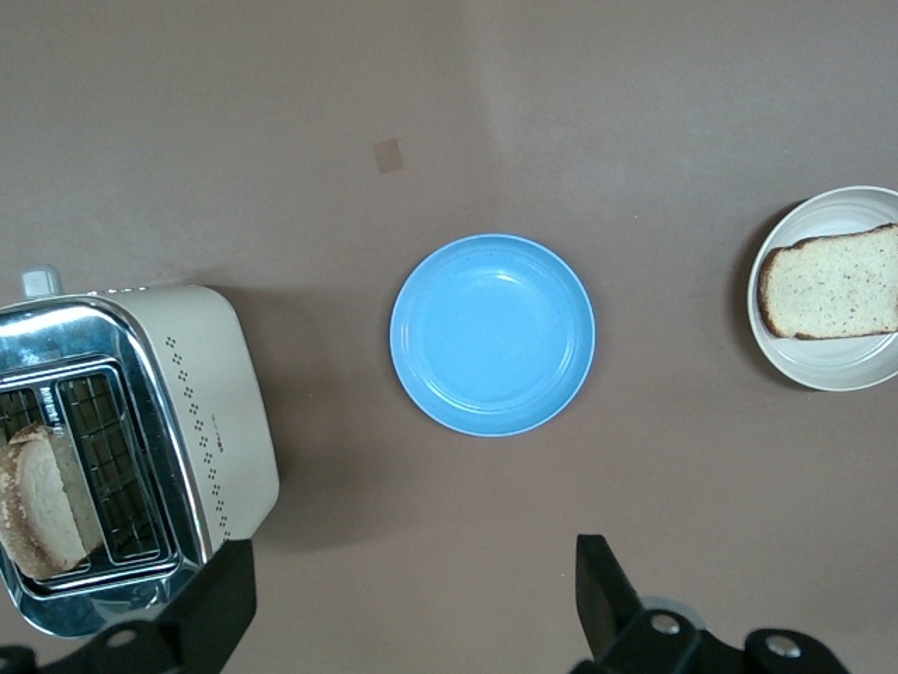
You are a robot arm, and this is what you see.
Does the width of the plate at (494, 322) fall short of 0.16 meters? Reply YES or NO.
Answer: NO
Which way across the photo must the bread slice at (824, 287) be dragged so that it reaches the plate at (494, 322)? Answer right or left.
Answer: left
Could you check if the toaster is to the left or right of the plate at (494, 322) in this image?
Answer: left
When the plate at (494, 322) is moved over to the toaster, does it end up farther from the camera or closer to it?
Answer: closer
